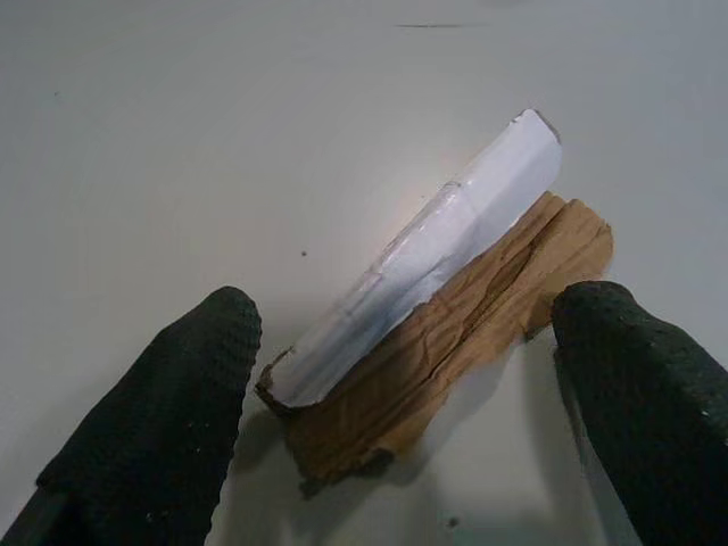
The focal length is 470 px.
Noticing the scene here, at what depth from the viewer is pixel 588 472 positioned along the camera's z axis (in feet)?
0.326

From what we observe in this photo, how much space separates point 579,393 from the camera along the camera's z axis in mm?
88

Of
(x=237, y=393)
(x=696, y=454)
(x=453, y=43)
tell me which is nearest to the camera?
(x=696, y=454)

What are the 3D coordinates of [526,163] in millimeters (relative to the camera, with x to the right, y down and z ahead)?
(40, -27, 114)

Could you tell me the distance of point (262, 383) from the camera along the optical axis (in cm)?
10.0

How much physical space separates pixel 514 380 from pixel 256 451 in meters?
0.065

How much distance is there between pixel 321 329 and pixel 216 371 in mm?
25

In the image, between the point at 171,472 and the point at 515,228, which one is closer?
the point at 171,472

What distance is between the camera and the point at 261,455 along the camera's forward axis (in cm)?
10.8

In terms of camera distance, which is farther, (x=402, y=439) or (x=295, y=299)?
(x=295, y=299)

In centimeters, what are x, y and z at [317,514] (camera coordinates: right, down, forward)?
(-1.1, 5.4, 10.2)

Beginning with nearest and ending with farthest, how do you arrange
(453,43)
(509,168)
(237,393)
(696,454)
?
(696,454) → (237,393) → (509,168) → (453,43)

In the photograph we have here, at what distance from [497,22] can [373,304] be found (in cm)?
16.7

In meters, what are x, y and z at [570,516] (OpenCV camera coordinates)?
(0.042, 0.051, 0.095)

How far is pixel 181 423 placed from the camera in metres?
0.064

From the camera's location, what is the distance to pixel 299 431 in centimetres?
10.5

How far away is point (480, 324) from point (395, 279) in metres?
0.027

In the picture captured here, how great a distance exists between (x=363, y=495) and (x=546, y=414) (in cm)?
4.6

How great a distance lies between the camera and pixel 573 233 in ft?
0.402

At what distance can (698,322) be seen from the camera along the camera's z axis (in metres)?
0.113

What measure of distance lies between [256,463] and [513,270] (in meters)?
0.080

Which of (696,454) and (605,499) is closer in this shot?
(696,454)

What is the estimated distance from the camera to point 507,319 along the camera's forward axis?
11.3cm
